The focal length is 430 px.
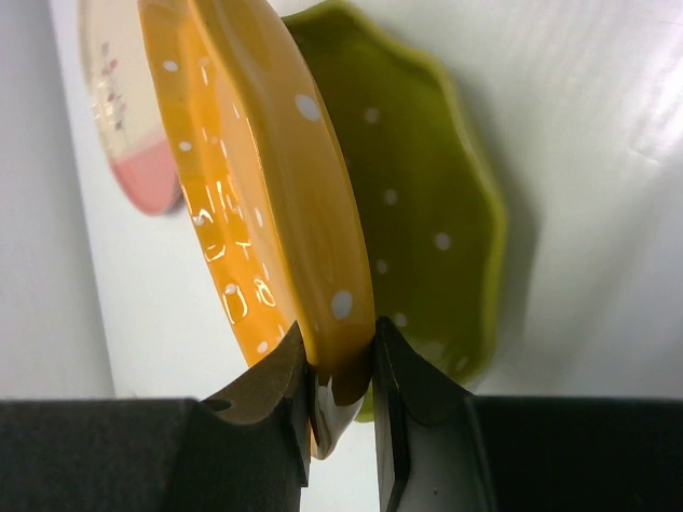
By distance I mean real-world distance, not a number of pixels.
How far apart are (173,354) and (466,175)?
43.0 cm

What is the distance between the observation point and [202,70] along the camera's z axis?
195 mm

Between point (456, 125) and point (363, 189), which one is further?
point (363, 189)

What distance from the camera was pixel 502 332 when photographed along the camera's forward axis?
0.163 m

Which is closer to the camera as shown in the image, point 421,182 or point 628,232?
point 628,232

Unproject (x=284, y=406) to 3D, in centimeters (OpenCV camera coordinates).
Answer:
(-1.0, 2.7, 7.6)

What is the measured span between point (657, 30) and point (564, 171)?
41 millimetres

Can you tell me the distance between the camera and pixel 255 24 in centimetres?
10.5

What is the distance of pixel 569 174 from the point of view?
0.131 metres

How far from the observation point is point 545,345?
0.496 ft

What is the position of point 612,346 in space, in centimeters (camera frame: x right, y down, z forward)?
(8.8, 2.9, 13.4)

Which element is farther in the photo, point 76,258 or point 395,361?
point 76,258

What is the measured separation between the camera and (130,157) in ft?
1.302

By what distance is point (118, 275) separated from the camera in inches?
22.58

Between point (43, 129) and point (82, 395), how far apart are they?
530 millimetres

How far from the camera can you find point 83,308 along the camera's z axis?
0.743 m

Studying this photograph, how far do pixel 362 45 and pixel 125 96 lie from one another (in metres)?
0.274
